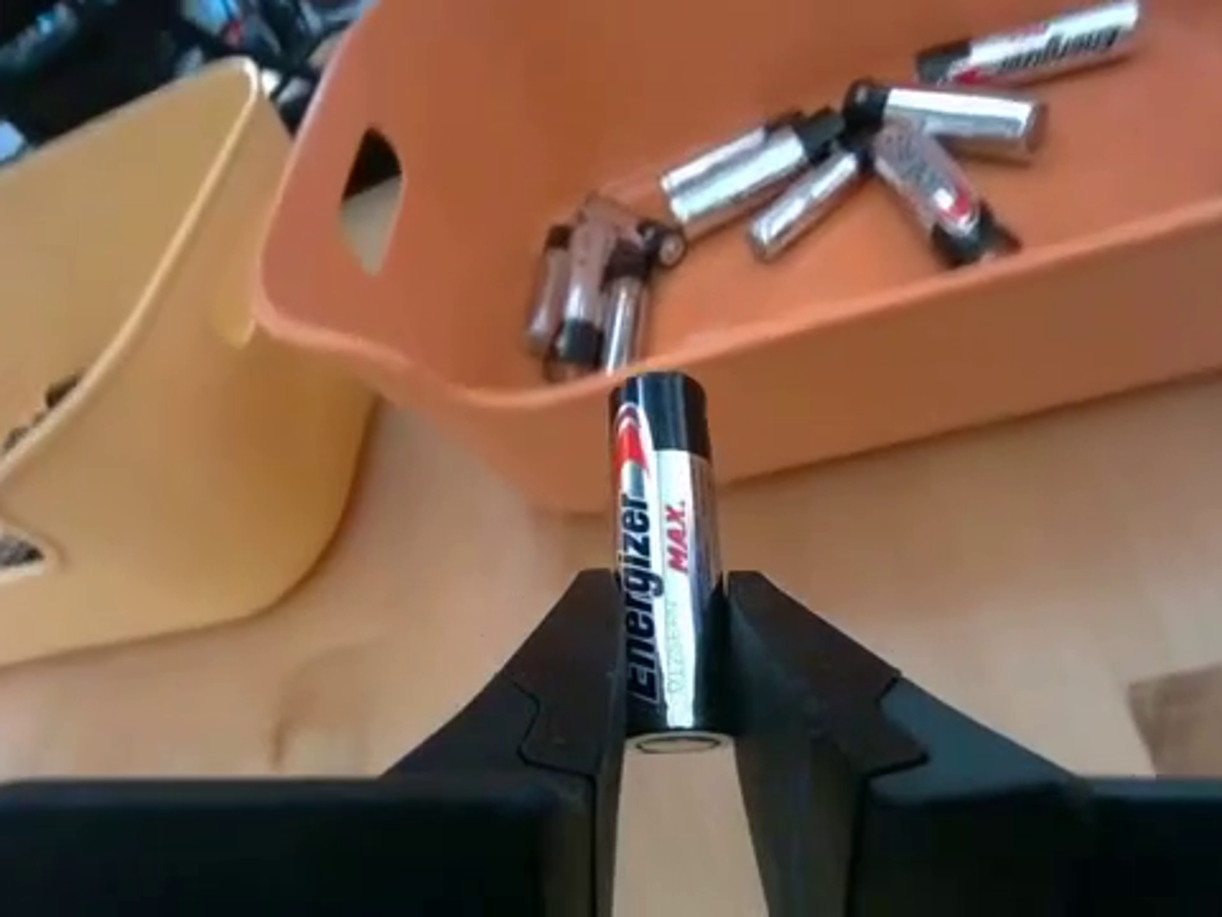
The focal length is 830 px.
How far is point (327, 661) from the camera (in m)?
0.197
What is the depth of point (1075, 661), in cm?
13.0
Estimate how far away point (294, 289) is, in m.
0.154
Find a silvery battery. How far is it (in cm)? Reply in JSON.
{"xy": [670, 574], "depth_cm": 9.6}
